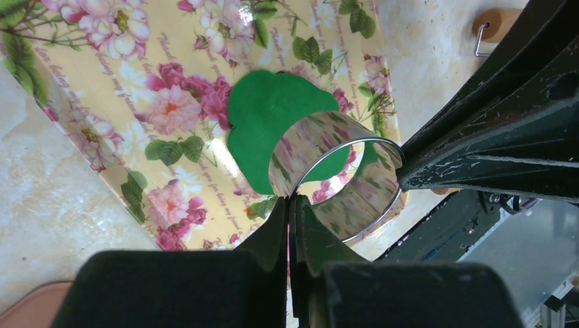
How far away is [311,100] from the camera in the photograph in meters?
0.222

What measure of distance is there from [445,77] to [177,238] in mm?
283

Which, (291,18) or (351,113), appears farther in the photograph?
(351,113)

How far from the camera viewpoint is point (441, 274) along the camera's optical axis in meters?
0.033

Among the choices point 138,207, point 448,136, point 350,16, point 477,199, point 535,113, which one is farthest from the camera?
point 477,199

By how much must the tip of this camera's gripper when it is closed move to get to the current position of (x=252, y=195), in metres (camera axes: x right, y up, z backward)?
(-0.033, -0.006, -0.087)

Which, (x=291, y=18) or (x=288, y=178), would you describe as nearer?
(x=288, y=178)

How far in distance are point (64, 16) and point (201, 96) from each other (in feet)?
0.256

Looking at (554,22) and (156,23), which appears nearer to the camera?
(554,22)

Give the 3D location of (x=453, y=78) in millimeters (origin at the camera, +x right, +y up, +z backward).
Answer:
(159, 85, -293)

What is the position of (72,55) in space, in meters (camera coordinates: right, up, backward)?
(-0.120, 0.058, -0.157)

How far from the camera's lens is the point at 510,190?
5.47 inches

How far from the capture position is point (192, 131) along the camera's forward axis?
198 millimetres

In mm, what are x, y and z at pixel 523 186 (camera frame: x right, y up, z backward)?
(107, -11, -137)

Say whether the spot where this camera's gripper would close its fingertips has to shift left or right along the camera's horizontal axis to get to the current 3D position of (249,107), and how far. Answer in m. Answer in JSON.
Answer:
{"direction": "left", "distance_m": 0.031}

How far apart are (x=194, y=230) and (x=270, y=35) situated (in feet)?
0.502

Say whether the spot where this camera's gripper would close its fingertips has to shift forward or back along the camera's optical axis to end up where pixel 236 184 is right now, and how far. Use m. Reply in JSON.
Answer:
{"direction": "forward", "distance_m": 0.077}

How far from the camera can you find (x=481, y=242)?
1.416 ft

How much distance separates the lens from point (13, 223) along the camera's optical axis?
0.574ft

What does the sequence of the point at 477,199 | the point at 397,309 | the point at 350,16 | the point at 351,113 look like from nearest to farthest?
the point at 397,309 → the point at 350,16 → the point at 351,113 → the point at 477,199

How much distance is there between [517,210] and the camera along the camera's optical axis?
397 mm

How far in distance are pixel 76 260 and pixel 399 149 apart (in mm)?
220

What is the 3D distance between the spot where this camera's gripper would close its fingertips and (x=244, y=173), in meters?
0.085

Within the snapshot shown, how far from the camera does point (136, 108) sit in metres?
0.179

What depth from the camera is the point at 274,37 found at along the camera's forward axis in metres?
0.199

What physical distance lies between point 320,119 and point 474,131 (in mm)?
69

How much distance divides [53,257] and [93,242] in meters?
0.024
